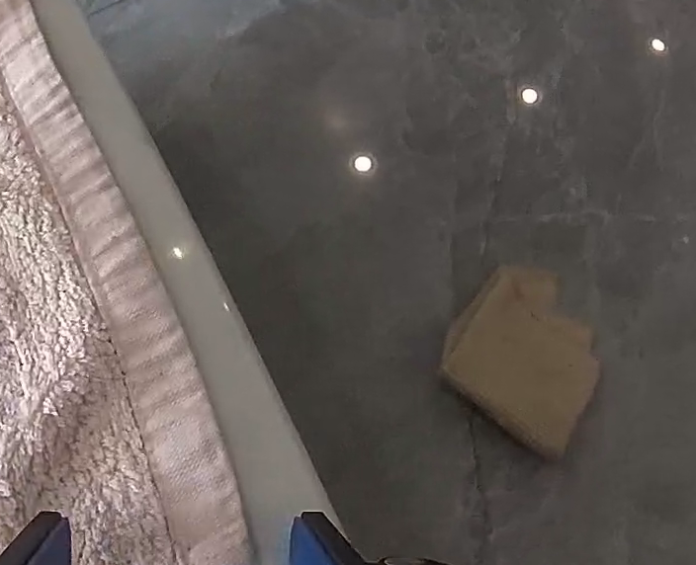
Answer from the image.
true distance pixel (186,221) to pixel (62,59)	7.6 cm
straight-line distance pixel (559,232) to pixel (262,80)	31.3 cm
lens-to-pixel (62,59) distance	21.9 cm
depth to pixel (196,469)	16.7 cm
